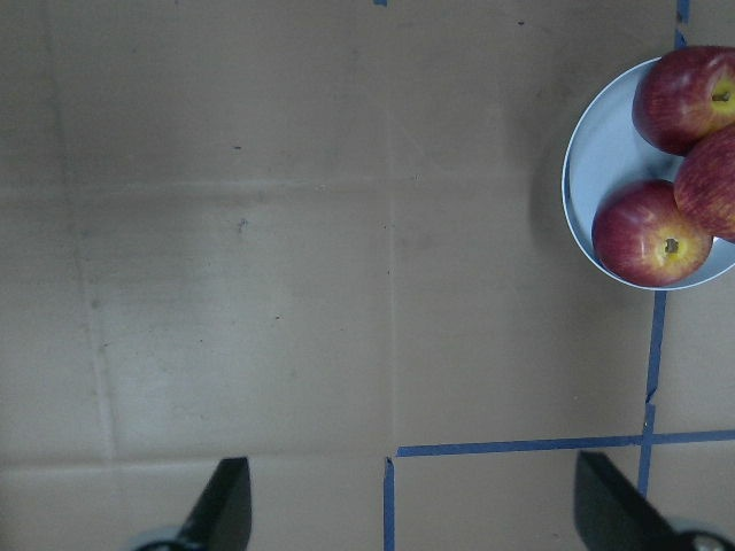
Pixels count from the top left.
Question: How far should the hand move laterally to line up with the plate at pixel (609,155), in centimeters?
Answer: 18.0 centimeters right

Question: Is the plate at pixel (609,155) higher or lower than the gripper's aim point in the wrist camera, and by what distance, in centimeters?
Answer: 13.0 centimeters up

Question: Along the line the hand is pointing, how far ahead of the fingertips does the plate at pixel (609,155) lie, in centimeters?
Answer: 28.0 centimeters

